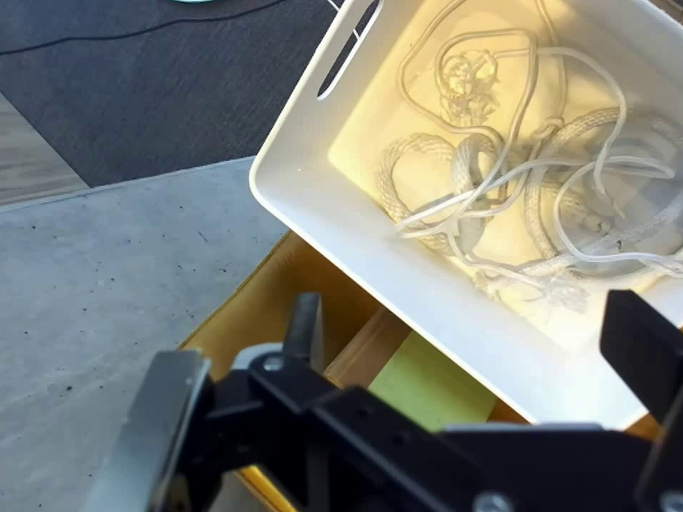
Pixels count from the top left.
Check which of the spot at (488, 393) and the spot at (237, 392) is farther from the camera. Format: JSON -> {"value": "spot at (488, 393)"}
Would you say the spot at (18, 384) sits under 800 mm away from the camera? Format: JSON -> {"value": true}
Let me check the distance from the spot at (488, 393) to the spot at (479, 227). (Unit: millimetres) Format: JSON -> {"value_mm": 174}
